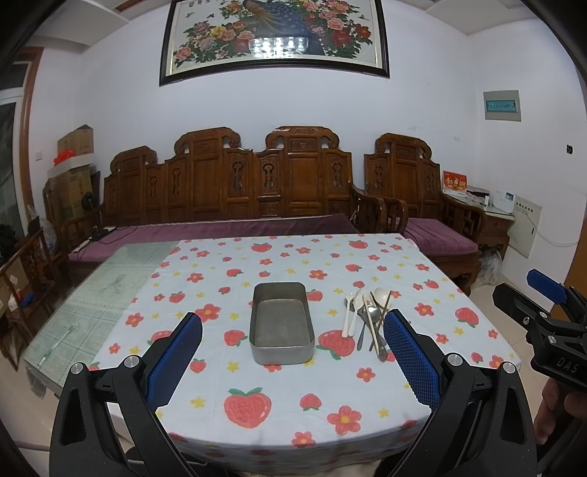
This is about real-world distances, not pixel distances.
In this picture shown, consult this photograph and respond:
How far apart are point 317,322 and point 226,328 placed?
212 mm

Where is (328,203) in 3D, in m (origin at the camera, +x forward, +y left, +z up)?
(1.559, -0.251, 0.325)

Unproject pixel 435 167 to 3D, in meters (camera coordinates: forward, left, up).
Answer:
(1.511, -1.185, 0.684)

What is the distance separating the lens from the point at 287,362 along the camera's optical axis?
38.8 centimetres

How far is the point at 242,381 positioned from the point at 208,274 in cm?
41.0

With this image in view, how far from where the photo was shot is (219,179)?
150.3cm

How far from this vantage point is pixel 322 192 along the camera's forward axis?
1.547 metres

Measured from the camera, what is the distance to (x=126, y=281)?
24.64 inches

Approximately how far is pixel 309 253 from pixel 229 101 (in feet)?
4.325

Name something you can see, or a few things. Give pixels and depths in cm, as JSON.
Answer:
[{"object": "carved wooden sofa", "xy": [234, 191], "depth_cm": 152.3}, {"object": "strawberry-print cloth", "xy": [293, 396], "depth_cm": 32.9}, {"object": "empty grey metal tin", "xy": [281, 323], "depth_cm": 49.6}]

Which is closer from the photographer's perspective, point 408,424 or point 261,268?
point 408,424

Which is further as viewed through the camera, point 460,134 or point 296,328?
point 460,134

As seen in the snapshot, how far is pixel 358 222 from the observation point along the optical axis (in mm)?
1362

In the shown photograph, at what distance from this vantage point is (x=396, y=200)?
1.088 m

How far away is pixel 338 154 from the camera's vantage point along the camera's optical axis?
4.916 feet

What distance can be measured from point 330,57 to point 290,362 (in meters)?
1.856

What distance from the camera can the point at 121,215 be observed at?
1.498m

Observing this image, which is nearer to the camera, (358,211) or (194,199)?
(358,211)
